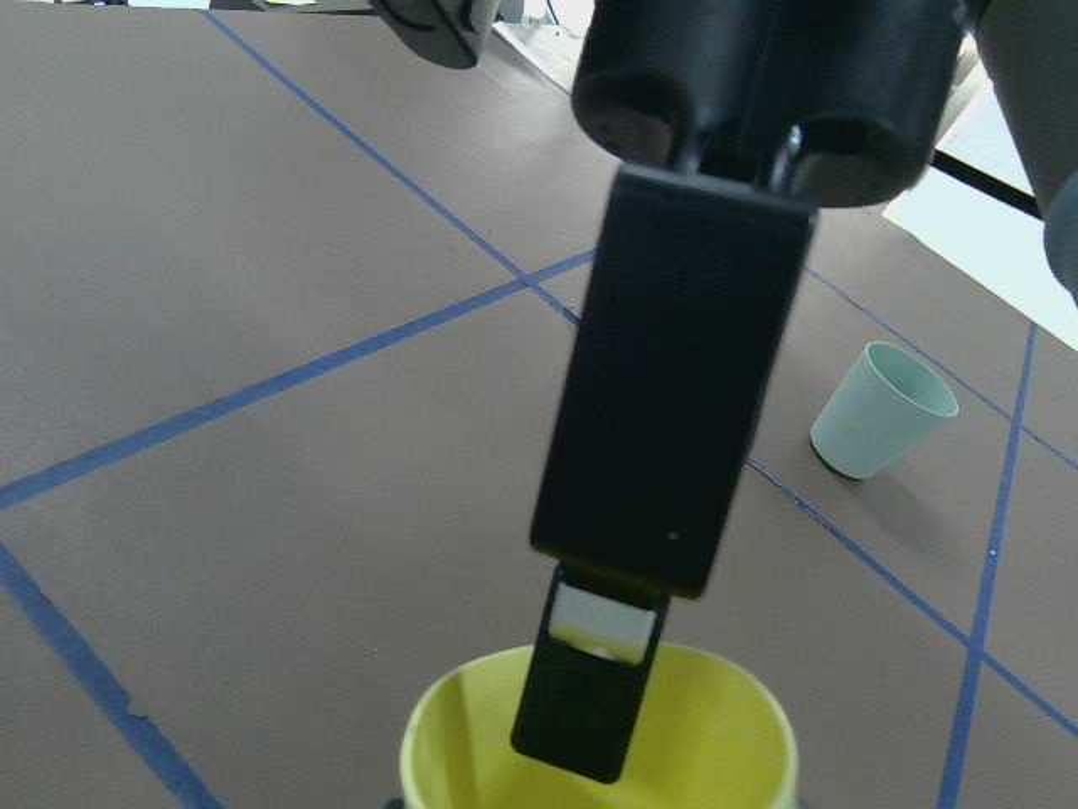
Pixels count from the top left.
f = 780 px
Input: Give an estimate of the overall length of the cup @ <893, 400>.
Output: About 0.105 metres, I think.
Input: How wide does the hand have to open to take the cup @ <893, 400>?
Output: Looks like 0.070 metres.
